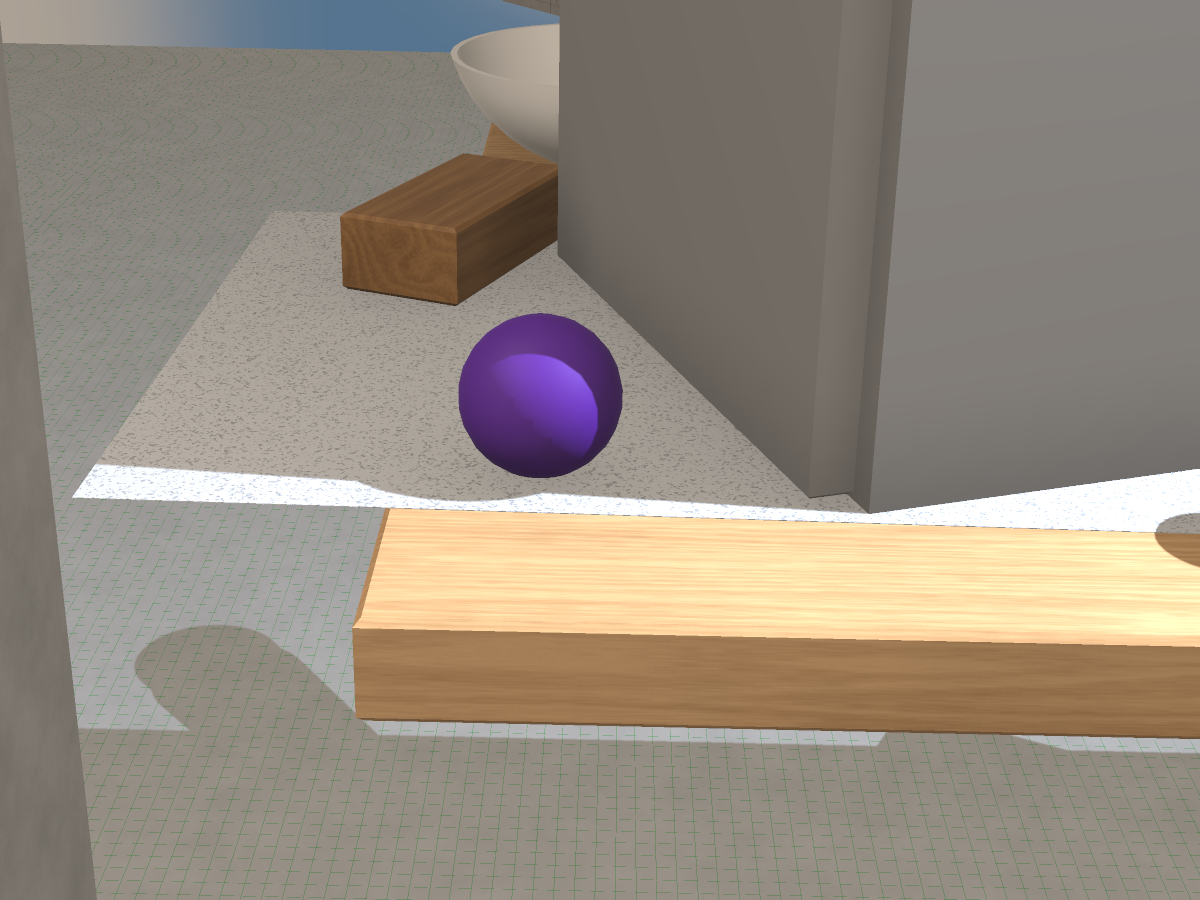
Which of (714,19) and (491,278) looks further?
(491,278)

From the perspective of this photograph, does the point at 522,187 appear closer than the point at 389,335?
No

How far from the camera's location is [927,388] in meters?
0.51

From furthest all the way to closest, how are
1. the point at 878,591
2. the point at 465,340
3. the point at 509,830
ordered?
the point at 509,830 > the point at 465,340 > the point at 878,591

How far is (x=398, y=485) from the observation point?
0.53m

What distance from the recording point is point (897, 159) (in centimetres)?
47.7

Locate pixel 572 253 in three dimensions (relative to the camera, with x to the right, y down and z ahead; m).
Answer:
(-0.010, -0.074, 0.701)

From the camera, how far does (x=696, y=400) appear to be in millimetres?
592

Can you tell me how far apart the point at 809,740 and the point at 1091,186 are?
1477mm

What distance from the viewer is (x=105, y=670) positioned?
6.654ft

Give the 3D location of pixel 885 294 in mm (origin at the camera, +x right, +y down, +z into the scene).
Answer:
(76, -41, 492)

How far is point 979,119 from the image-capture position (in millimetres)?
479

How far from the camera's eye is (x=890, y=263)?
48.7 centimetres

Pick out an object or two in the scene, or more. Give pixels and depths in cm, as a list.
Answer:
- ball (540,395): 50.6 cm

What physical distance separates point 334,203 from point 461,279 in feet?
10.21

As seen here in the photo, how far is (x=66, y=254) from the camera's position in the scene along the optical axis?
132.98 inches

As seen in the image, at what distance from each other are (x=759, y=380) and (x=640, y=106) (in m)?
0.12

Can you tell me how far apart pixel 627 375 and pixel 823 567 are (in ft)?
0.47
